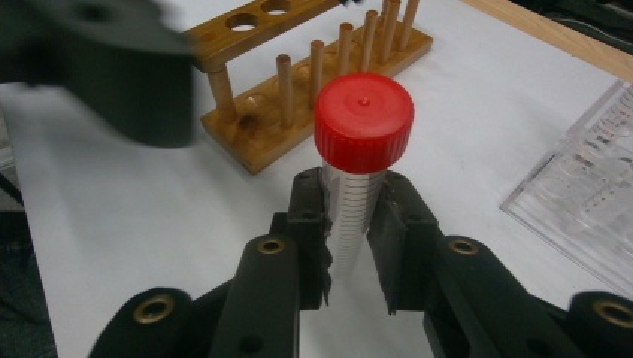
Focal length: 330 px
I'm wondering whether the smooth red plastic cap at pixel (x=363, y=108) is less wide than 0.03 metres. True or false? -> True.
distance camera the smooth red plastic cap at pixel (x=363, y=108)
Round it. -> That's 5 centimetres.
